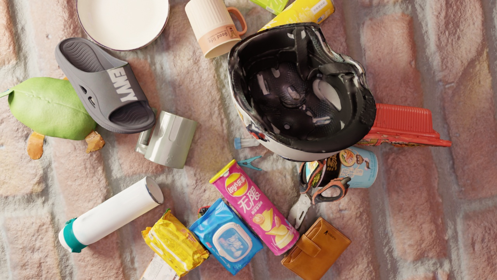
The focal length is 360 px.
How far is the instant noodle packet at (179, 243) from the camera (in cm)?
72.6
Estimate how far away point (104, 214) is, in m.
0.721
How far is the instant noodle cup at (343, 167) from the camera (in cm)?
73.1
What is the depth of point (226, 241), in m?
0.714
